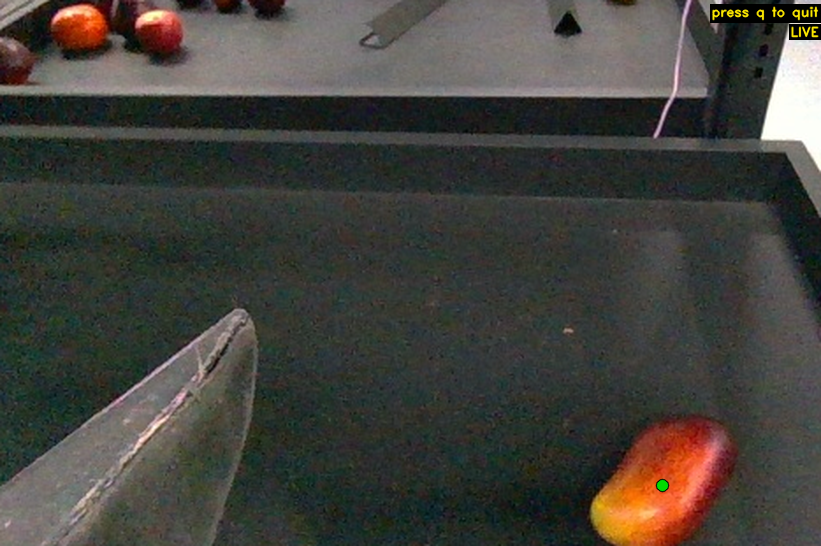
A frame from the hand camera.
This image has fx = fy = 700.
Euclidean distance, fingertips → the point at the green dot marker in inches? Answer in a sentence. That's about 16.2 inches.
